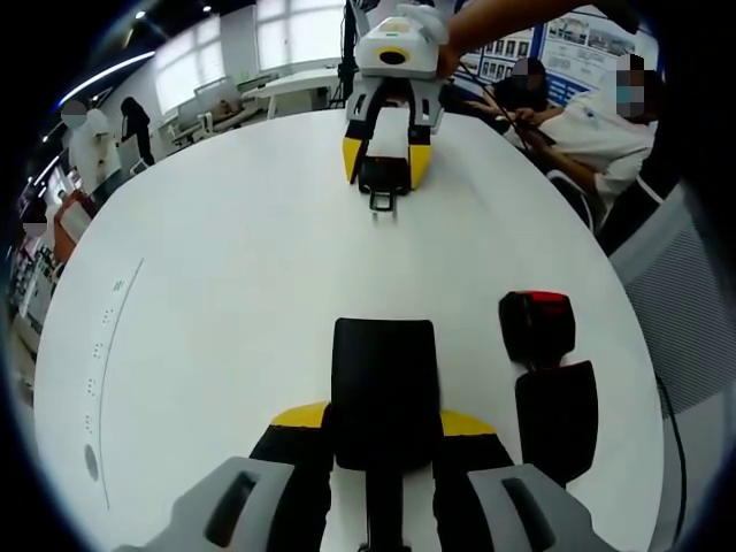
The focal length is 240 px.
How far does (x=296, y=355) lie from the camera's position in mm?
140

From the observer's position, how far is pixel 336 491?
9.8cm

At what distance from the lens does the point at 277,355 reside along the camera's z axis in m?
0.139

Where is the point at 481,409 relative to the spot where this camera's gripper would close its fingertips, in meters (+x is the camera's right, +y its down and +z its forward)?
(0.056, 0.008, 0.009)

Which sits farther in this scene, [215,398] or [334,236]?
[334,236]

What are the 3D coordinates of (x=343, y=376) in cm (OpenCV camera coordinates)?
(-1.6, 3.5, 10.4)

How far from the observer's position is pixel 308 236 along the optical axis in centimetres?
19.5

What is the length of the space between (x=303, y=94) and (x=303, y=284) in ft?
7.197

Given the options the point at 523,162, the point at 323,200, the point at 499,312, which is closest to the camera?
the point at 499,312

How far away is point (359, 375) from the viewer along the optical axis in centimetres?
10.4

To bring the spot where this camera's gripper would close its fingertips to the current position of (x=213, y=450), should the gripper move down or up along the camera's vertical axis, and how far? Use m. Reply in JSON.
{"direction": "down", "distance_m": 0.035}

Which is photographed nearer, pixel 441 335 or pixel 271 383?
pixel 271 383

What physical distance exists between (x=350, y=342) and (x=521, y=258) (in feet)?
0.561

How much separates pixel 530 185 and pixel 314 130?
0.365 meters

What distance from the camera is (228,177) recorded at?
264mm

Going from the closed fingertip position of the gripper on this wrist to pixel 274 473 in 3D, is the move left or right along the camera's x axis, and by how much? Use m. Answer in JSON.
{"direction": "left", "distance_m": 0.034}

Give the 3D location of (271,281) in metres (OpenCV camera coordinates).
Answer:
(-0.080, -0.012, 0.169)

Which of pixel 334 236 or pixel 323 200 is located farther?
pixel 323 200

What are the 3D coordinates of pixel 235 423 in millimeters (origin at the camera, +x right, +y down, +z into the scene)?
(-86, 76, 114)

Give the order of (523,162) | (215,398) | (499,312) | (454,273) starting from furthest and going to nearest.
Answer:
(523,162)
(454,273)
(499,312)
(215,398)

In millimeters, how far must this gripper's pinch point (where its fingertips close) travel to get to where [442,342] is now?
57

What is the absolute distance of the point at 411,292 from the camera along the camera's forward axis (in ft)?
0.548

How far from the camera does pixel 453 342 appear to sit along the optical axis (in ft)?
0.486

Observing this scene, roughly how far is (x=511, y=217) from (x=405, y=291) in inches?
6.09

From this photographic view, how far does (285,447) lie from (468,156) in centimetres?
38.2

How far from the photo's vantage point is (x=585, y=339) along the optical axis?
5.81 inches

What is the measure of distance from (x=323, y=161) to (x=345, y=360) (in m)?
0.267
